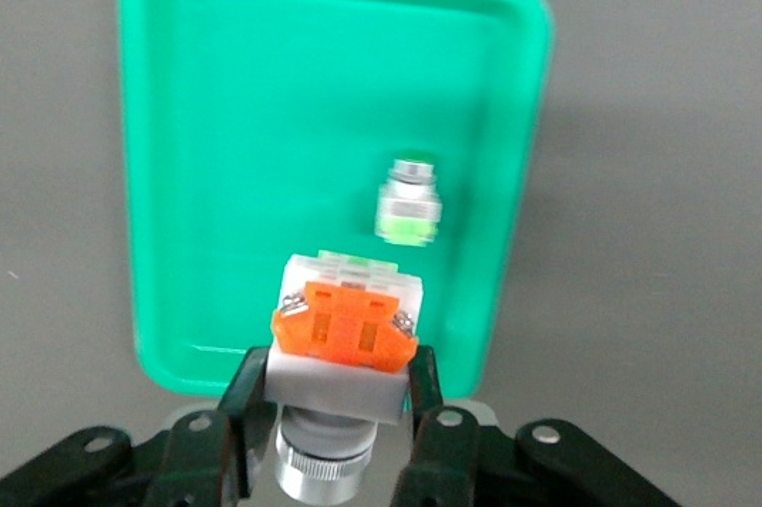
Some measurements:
**Is the width of the orange-red-ended button larger than 0.03 m?
(1) No
(2) Yes**
1

**With respect to the camera, is the orange-red-ended button moved farther or closer when it's brought to the green tray seen at column 283, row 73?
(1) closer
(2) farther**
2

**In the image, is the green tray seen at column 283, row 73 up or down from the orange-red-ended button?
(1) up
(2) down**
1

